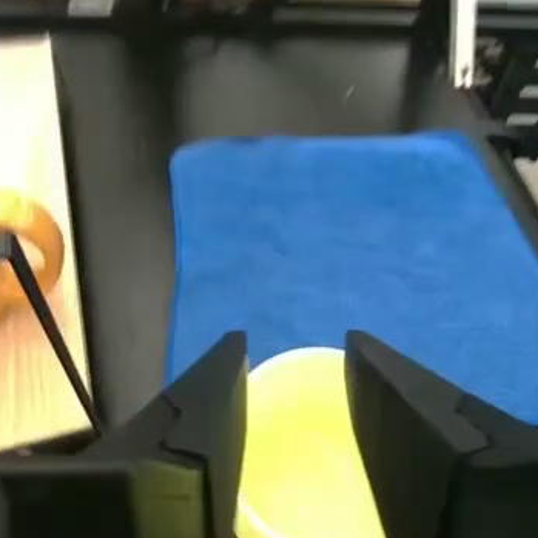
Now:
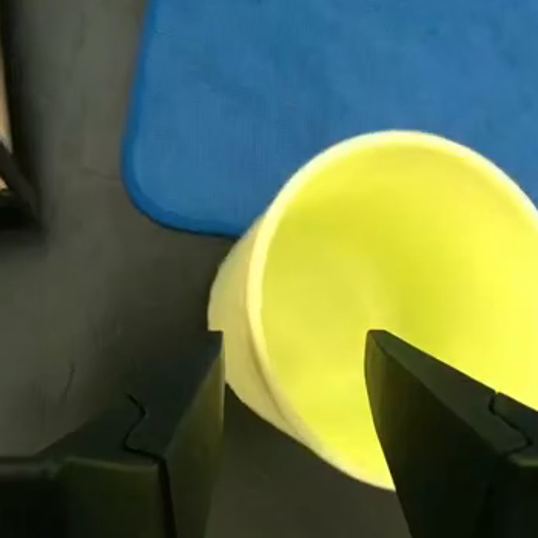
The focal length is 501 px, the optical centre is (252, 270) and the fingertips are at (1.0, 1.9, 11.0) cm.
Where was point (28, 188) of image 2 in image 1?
[101, 423]
